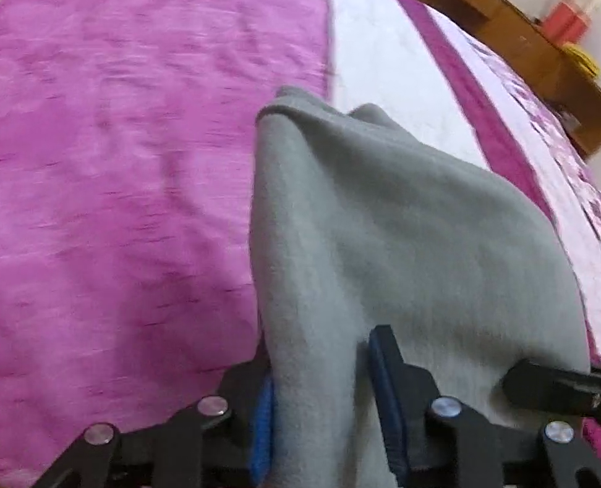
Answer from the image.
How much distance separates the camera from the surface at column 497, row 406? In centimeters, please. Answer in JSON.
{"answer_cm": 12.4}
Which is more close to camera, the bed at column 62, row 186 or the surface at column 130, row 462? Answer in JSON.
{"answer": "surface at column 130, row 462"}
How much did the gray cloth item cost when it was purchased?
The purchase price of the gray cloth item cannot be determined from the photo.
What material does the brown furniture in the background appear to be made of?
It appears to be made of wood.
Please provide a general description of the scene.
A gripper with dark jaws is positioned at a folded gray cloth item, which lies over a surface covered in magenta and white fabric. In the upper right background, a brown piece of furniture is visible with a red object and a yellow object near it.
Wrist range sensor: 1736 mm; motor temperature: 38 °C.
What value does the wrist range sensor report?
The wrist range sensor reports 1736 mm.
